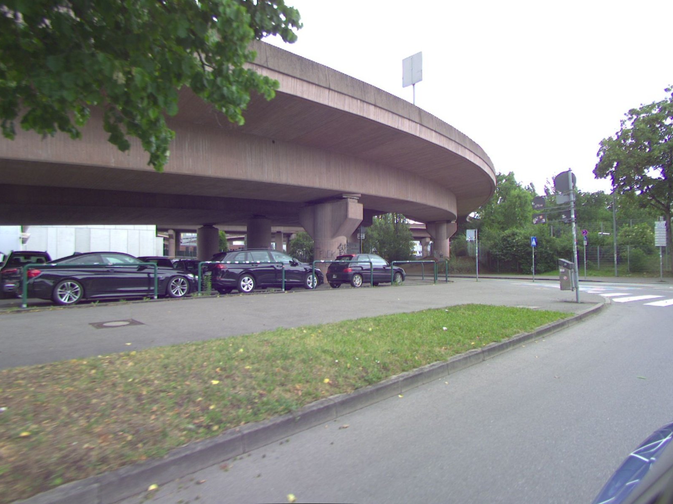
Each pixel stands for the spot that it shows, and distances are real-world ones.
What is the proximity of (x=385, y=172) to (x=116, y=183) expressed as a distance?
15.9 metres

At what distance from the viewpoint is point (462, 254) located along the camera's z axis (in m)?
59.3

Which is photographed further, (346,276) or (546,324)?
(346,276)

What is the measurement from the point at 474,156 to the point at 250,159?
1778 centimetres

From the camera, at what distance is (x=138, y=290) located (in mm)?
11113

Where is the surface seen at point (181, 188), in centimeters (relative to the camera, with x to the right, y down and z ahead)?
(-707, -281, 1863)

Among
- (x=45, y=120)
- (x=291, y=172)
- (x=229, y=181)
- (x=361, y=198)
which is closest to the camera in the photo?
(x=45, y=120)

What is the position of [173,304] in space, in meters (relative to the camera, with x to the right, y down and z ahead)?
(-3.91, 1.21, 9.79)

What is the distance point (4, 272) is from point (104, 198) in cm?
1152

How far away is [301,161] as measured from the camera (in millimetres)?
20457

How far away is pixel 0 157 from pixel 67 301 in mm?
5599

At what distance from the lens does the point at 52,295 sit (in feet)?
32.8

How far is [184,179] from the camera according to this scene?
670 inches

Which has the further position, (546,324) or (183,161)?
(183,161)

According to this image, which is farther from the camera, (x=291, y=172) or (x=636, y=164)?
(x=636, y=164)

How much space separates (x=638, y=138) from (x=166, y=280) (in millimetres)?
35150

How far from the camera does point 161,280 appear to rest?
11566 millimetres

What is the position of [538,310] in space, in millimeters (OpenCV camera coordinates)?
(4285, 1199, 9224)

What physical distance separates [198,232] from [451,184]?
23470mm

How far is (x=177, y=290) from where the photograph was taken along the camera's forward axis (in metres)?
11.9

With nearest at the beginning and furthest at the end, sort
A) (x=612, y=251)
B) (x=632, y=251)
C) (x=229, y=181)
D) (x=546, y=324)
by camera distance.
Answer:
1. (x=546, y=324)
2. (x=229, y=181)
3. (x=632, y=251)
4. (x=612, y=251)

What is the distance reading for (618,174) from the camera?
3156 cm

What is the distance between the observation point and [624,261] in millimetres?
38081
